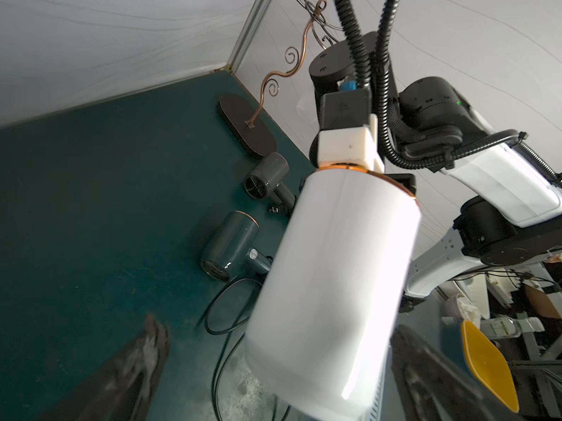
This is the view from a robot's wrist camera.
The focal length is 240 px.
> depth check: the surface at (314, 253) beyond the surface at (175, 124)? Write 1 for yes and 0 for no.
0
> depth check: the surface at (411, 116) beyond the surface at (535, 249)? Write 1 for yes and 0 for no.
0
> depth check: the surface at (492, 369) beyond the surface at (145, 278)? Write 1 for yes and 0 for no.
1
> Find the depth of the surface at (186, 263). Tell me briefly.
The depth at the surface at (186, 263) is 17 in.
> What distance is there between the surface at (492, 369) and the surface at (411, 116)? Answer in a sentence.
From the surface at (492, 369) to the surface at (411, 116) it is 39 in.
